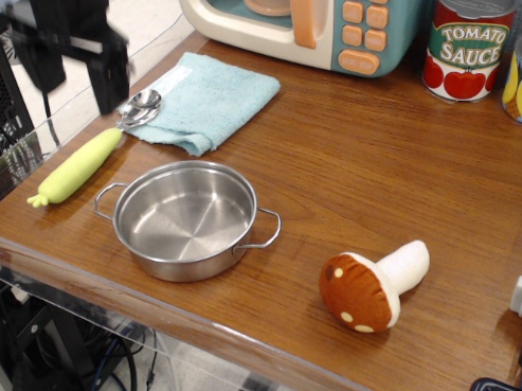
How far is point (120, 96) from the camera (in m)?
0.482
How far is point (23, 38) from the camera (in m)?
0.457
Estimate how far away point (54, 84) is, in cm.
49.7
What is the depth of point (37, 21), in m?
0.436
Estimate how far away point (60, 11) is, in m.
0.420
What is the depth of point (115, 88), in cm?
47.3
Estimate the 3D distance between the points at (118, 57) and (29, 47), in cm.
7.3
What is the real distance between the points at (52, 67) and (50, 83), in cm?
1.2
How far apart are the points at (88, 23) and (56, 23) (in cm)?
2.2
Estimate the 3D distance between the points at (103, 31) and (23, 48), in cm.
6.5
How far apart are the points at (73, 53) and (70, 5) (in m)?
0.039
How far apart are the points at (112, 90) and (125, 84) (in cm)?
1.1
